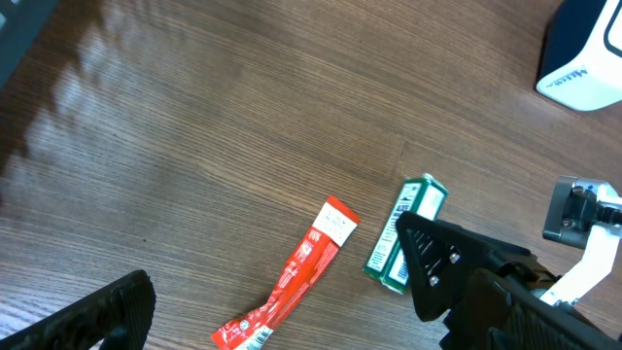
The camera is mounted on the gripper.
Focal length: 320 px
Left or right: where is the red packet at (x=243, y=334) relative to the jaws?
Left.
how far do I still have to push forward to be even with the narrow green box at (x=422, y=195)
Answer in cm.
16.1 centimetres.
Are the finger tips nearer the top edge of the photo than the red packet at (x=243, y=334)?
Yes.
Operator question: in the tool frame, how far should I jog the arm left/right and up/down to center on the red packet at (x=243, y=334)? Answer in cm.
5.1 centimetres to the left; 14.0 centimetres down.
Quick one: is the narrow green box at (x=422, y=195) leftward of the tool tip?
No.
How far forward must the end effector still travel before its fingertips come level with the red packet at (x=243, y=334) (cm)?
9.0 centimetres.
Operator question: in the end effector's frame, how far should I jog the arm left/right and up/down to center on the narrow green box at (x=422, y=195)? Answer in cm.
9.4 centimetres to the right; 6.0 centimetres down.
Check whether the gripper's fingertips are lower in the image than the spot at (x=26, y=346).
No.
